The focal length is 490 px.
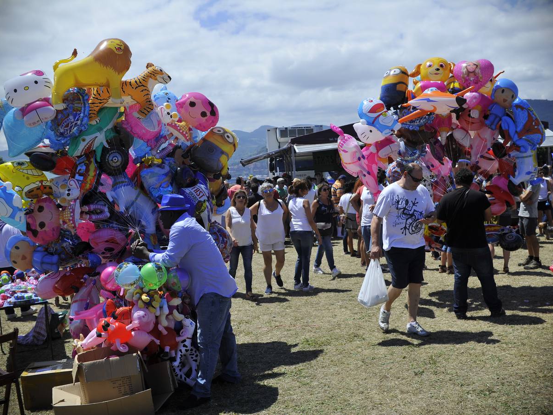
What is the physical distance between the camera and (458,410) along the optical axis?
3.84 m

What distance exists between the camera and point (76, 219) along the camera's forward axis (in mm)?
5185

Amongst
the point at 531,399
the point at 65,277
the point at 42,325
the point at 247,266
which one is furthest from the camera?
the point at 247,266

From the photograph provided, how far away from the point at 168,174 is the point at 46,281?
177cm

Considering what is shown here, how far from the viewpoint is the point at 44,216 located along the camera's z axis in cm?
511

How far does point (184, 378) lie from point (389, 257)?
2646mm

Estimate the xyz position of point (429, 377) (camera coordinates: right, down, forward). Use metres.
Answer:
(1.41, 1.57, 4.52)

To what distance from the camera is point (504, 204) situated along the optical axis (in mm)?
7088

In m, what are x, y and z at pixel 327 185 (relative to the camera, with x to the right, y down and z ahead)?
(1.04, -0.45, 9.99)

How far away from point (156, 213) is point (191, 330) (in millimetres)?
1395

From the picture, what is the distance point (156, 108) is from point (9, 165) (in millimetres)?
1665

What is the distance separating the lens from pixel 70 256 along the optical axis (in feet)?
17.3

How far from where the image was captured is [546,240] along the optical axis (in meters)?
12.2

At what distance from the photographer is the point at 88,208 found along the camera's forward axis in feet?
17.3

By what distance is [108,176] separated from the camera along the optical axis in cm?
534

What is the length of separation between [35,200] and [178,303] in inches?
77.2

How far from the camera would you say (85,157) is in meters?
5.20

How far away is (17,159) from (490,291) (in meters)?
5.73

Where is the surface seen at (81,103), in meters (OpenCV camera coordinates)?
(-1.98, -1.06, 4.96)

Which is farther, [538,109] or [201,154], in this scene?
[538,109]

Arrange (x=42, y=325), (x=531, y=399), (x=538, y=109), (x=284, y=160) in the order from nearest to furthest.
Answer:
(x=531, y=399)
(x=42, y=325)
(x=538, y=109)
(x=284, y=160)

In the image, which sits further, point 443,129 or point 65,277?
point 443,129

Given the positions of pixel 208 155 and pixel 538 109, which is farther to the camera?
pixel 538 109
